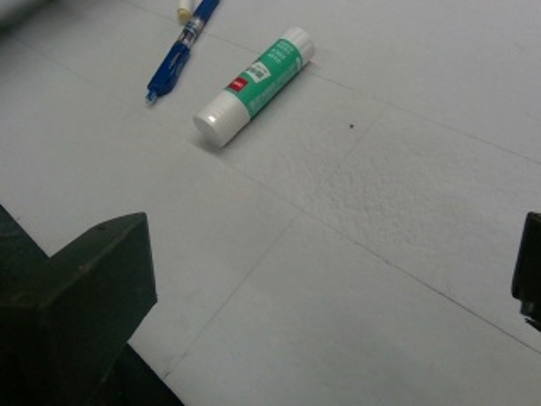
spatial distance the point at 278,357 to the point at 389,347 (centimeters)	5
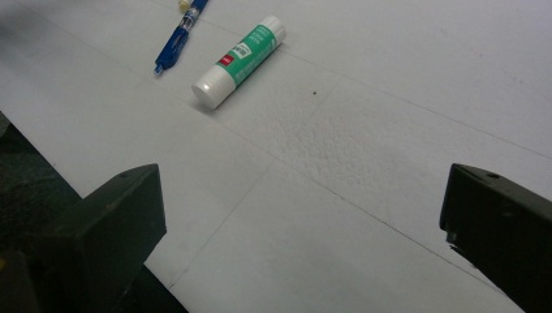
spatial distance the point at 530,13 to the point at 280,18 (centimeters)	22
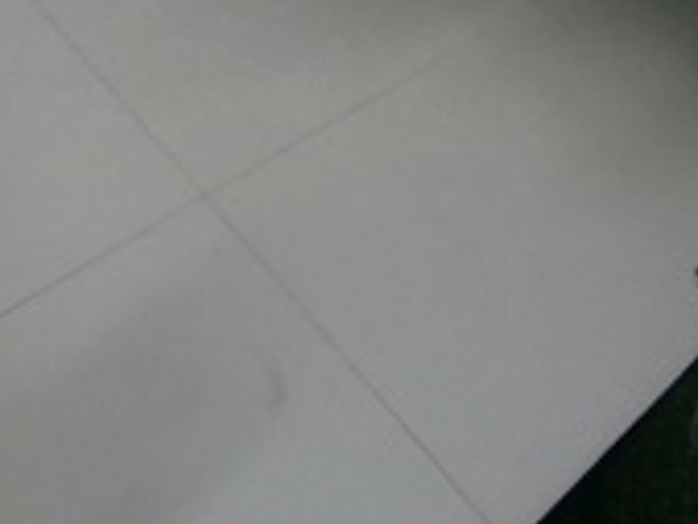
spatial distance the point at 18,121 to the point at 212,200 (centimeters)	5
